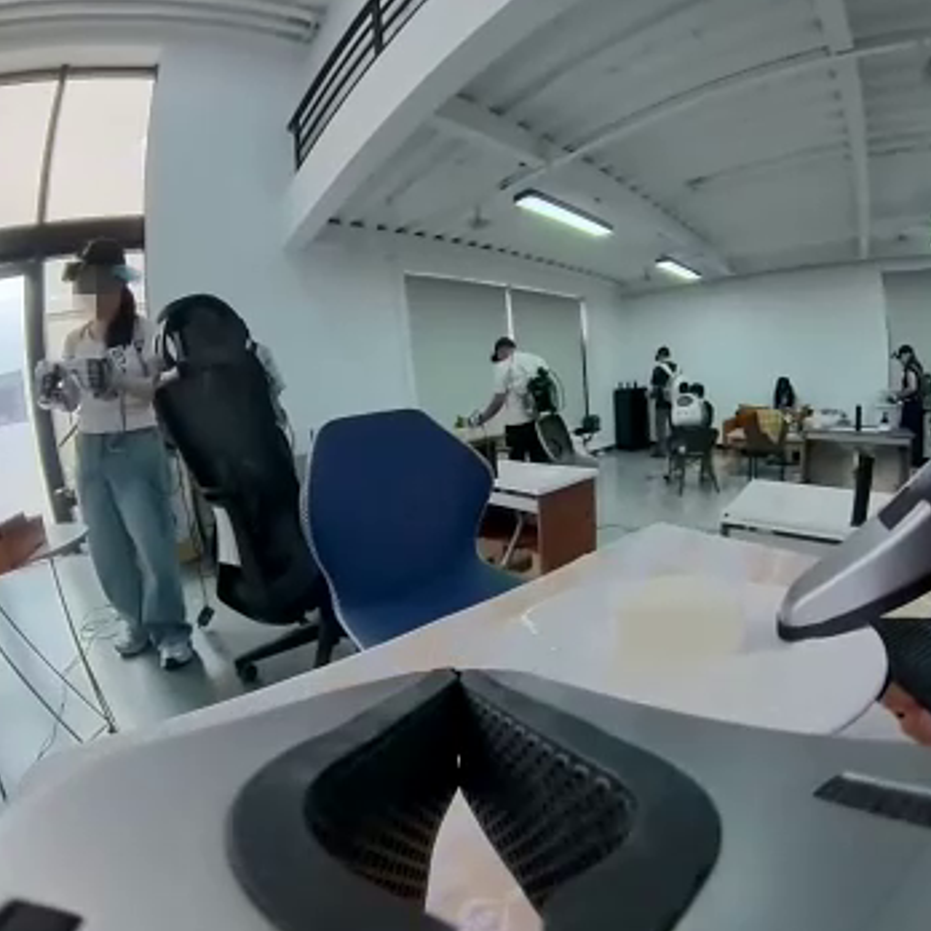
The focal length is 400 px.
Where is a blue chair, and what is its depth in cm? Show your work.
Position in the image: (397, 514)
Opposite edges: (314, 548), (489, 482)
Span in the image = sqrt((489 - 314)^2 + (548 - 482)^2) = 187 px
Real span: about 42.1 cm
Distance from the camera = focal length * real span / span in the image = 400 * 42.1 / 187 = 90.1 cm
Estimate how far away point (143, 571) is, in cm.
125.5
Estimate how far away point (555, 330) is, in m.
5.06
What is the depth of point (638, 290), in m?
5.12
